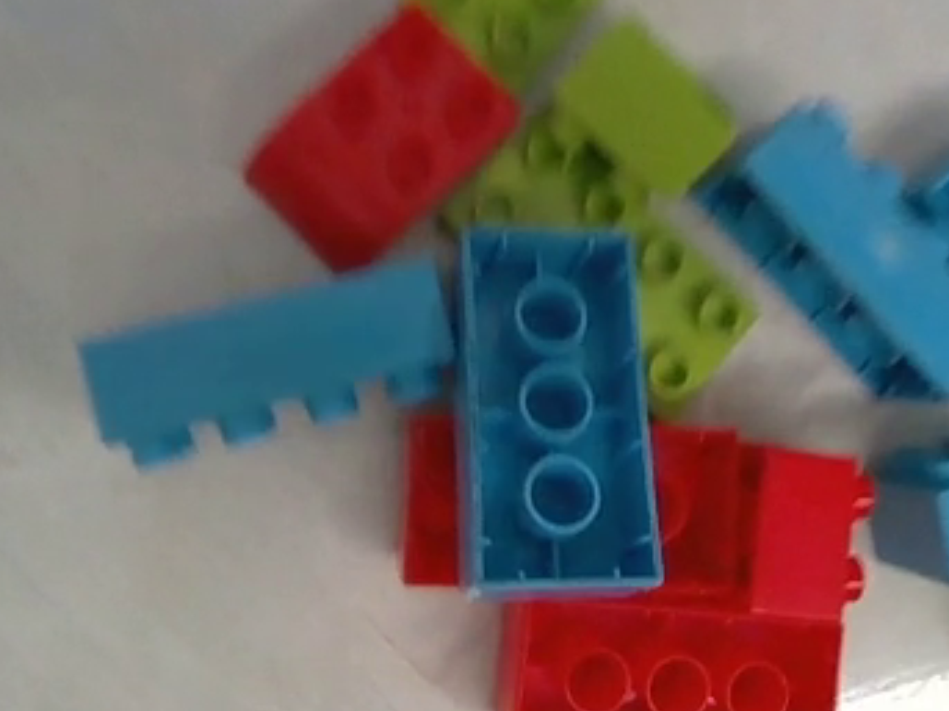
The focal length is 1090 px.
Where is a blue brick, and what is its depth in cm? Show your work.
Location: (560, 499)
Edge pixels: (462, 414), (641, 408)
Span in pixels = sqrt((641 - 462)**2 + (414 - 408)**2) = 179 px
Physical span ~ 3.2 cm
Depth = focal length * physical span / span in pixels = 1090 * 3.2 / 179 = 19.5 cm
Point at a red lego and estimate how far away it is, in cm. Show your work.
Location: (383, 139)
Edge pixels: (290, 226), (469, 58)
Span in pixels = sqrt((469 - 290)**2 + (226 - 58)**2) = 245 px
Physical span ~ 4.9 cm
Depth = focal length * physical span / span in pixels = 1090 * 4.9 / 245 = 21.8 cm
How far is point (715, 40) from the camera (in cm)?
24.0
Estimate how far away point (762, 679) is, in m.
0.210
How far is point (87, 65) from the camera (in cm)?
21.8
